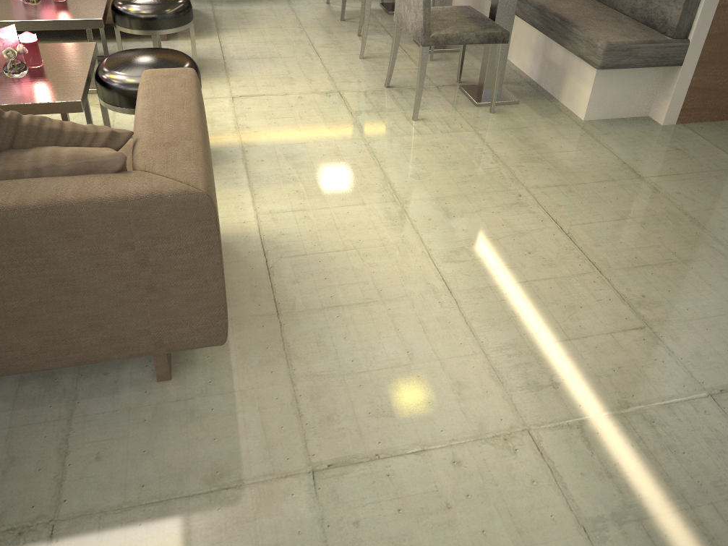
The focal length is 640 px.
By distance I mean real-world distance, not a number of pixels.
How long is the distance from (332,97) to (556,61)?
129 centimetres

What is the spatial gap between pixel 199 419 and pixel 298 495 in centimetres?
35

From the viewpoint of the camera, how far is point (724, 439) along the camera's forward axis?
1.76 metres

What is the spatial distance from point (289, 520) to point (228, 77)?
8.97 ft

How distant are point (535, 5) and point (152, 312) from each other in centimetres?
290

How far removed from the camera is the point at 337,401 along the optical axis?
179cm

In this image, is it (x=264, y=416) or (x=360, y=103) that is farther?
(x=360, y=103)

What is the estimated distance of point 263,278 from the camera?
219 cm

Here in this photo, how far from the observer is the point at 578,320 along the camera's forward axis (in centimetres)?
210

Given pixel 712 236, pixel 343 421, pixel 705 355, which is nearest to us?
pixel 343 421

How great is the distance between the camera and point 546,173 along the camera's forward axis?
2878 mm

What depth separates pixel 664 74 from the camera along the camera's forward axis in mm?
3288

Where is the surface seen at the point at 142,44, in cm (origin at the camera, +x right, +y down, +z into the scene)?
(-140, -144, 395)

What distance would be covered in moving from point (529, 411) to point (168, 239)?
3.50ft

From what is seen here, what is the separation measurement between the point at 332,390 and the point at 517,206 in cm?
125

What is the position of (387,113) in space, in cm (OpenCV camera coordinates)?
(12, -83, 330)

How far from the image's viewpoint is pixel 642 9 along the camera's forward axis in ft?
10.6

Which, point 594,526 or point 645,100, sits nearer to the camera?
point 594,526

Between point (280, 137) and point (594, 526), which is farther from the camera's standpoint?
point (280, 137)

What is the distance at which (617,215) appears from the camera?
2.62 metres

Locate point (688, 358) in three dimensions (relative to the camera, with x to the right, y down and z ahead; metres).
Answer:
(1.00, 0.26, 1.99)

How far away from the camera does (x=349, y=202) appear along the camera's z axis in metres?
2.60

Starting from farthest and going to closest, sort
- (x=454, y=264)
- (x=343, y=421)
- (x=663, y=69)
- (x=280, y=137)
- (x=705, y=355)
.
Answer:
(x=663, y=69), (x=280, y=137), (x=454, y=264), (x=705, y=355), (x=343, y=421)
